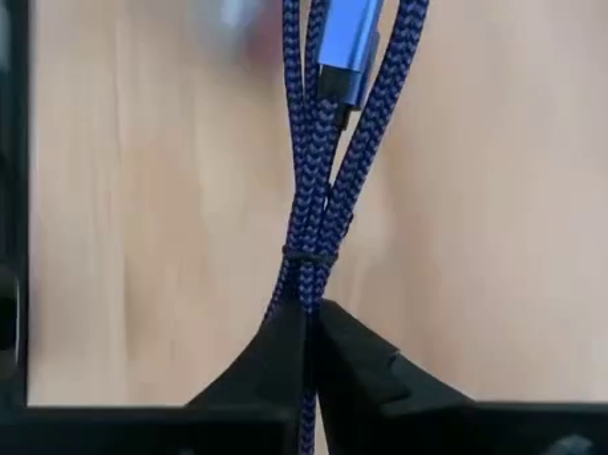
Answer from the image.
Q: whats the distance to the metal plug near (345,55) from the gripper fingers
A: 61 mm
